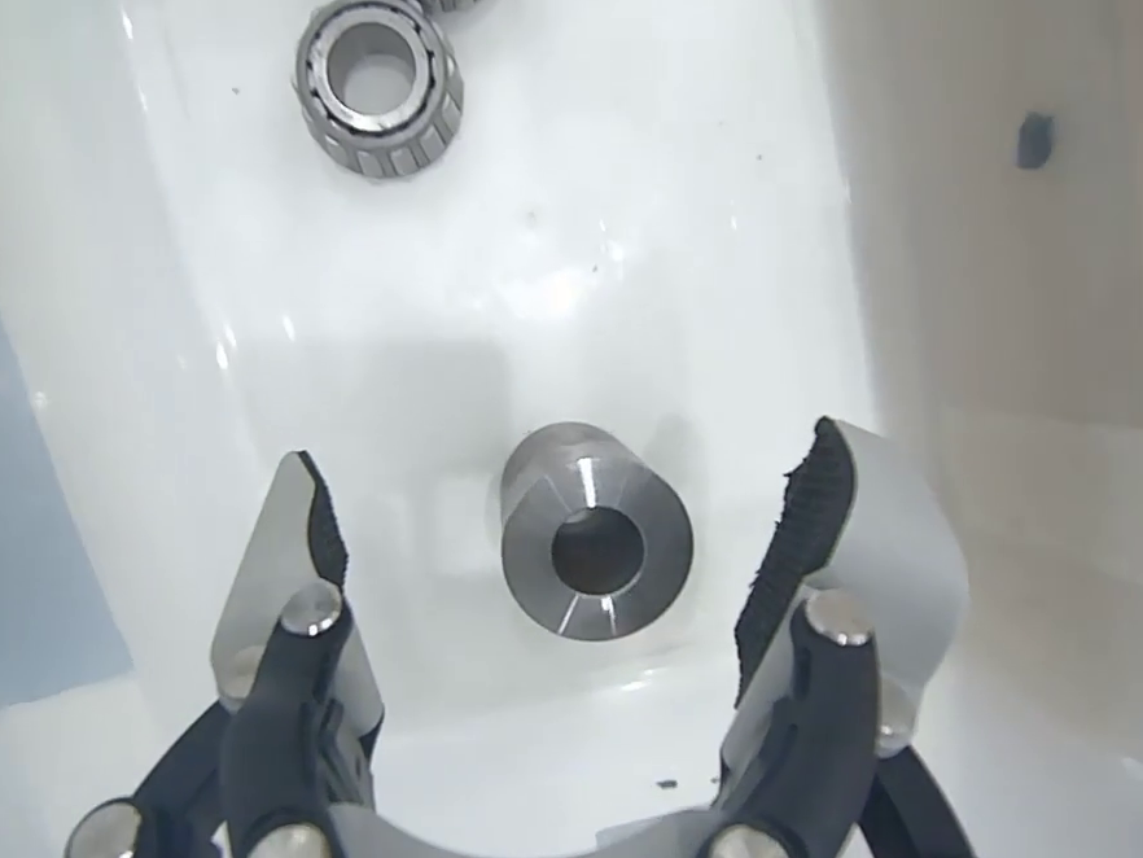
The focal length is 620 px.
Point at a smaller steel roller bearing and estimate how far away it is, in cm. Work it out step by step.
Position in the image: (364, 48)
Edges: (308, 123), (448, 46)
Span in the image = √((448 − 308)² + (123 − 46)²) = 160 px
Real span ≈ 3.5 cm
Depth = focal length × real span ÷ span in the image = 620 × 3.5 ÷ 160 = 13.6 cm
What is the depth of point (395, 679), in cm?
17.8
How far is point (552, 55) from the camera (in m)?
0.147
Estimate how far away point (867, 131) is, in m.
0.147
